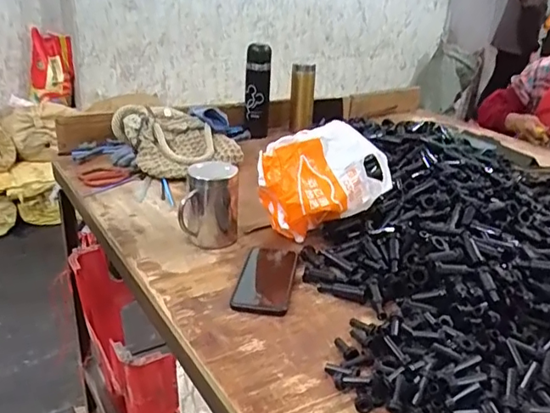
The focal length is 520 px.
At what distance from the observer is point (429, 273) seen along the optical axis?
68.3 cm

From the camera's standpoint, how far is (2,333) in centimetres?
169.5

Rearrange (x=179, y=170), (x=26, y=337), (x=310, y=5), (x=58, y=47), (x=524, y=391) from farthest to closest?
(x=310, y=5), (x=58, y=47), (x=26, y=337), (x=179, y=170), (x=524, y=391)

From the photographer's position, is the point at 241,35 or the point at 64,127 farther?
the point at 241,35

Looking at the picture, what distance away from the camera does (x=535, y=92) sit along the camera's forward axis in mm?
1591

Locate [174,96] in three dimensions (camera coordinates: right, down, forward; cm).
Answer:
(-50.8, -55.5, 265.0)

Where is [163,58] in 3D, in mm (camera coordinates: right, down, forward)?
(-556, -738, 2614)

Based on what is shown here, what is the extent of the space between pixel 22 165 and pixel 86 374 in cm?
114.0

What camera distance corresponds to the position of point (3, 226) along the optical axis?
207.7cm

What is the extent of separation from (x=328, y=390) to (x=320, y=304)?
160 mm

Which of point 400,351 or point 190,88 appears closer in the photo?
point 400,351

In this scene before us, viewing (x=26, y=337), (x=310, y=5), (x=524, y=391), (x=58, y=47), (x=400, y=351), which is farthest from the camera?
(x=310, y=5)

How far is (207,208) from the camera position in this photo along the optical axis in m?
0.829

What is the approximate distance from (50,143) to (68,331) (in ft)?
3.002

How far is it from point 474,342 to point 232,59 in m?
2.374

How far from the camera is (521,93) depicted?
162.2cm

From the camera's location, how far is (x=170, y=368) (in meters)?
0.992

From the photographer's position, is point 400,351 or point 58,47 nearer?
point 400,351

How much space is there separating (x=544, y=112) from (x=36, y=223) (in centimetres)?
204.2

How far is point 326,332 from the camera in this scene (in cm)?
63.6

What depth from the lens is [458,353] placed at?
54.9 cm

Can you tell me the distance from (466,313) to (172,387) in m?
0.623

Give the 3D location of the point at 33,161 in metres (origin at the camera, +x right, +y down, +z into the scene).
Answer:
(-1.012, -0.190, 2.199)
